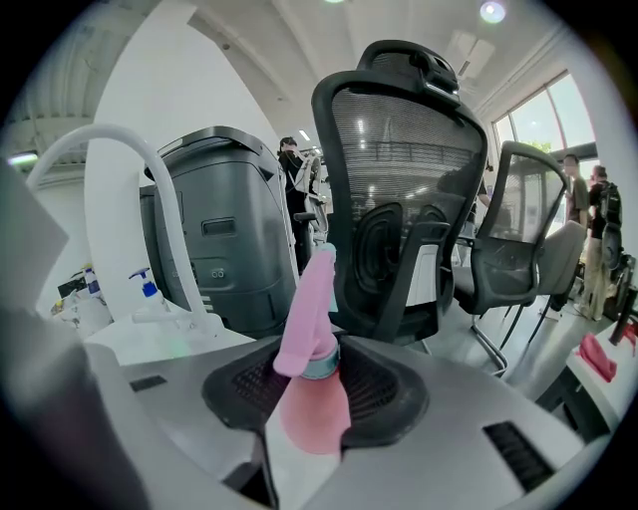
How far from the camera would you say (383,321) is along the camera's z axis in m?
0.349

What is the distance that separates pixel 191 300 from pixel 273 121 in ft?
19.780

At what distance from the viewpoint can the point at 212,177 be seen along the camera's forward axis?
37.7 cm

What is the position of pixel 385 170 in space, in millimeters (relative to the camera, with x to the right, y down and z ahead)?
(144, -196, 291)

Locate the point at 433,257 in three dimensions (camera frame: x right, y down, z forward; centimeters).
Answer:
(27.7, -0.4, 32.0)

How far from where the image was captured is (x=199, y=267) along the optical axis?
44.4 centimetres

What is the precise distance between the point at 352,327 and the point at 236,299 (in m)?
0.404

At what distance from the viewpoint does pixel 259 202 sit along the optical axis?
0.473 meters

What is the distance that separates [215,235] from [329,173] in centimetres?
39.0

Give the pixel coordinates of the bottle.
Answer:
(310, 403)

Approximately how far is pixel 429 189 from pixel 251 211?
0.519 metres

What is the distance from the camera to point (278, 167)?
1.847 feet

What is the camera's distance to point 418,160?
27.5 cm

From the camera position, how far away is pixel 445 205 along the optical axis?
0.340m

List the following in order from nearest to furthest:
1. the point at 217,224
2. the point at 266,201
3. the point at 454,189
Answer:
the point at 454,189
the point at 217,224
the point at 266,201

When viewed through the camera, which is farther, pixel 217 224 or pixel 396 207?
pixel 217 224

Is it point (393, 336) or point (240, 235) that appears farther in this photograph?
point (240, 235)

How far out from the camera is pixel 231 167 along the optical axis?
38.4 cm
